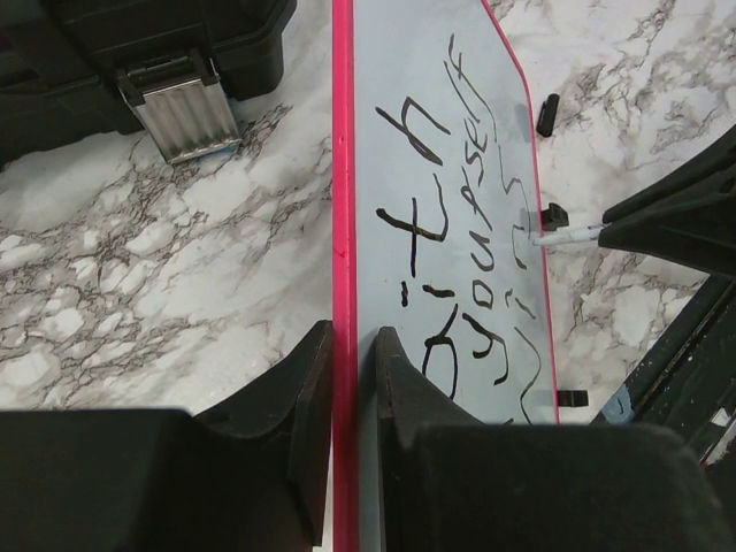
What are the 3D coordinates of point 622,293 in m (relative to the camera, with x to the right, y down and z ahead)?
(0.224, 0.011, 0.397)

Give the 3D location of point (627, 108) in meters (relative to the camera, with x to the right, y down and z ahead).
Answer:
(0.248, -0.168, 0.432)

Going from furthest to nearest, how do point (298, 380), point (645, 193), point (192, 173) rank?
point (192, 173), point (645, 193), point (298, 380)

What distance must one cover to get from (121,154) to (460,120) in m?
0.29

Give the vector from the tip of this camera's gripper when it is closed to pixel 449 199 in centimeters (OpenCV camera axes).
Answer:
(4.3, -5.7, 6.3)

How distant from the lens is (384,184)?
0.16m

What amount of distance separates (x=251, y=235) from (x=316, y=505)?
11.93 inches

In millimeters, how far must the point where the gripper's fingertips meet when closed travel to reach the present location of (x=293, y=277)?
232

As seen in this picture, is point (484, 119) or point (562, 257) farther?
point (562, 257)

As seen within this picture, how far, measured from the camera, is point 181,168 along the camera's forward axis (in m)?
0.38

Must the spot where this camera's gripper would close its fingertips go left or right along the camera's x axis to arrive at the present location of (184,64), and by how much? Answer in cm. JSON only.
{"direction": "left", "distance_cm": 11.6}

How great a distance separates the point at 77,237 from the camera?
0.36 metres

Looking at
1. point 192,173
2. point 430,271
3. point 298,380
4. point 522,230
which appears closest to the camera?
point 298,380

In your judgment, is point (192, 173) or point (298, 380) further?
point (192, 173)

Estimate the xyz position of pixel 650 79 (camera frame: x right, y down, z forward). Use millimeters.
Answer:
(276, -199, 441)

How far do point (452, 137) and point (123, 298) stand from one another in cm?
28.6

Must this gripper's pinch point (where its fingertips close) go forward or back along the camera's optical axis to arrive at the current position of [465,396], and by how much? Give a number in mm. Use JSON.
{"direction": "forward", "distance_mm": 52}

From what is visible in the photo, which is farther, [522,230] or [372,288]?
[522,230]

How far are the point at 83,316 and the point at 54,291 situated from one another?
0.03 meters

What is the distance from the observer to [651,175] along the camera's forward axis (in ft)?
1.38

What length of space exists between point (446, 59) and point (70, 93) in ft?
0.76

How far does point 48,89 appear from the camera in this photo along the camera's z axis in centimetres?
27.1

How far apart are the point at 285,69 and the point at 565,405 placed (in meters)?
0.38

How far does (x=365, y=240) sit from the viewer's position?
148 mm

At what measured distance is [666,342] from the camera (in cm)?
39.6

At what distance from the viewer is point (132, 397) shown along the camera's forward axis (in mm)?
345

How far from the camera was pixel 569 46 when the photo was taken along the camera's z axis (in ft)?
1.44
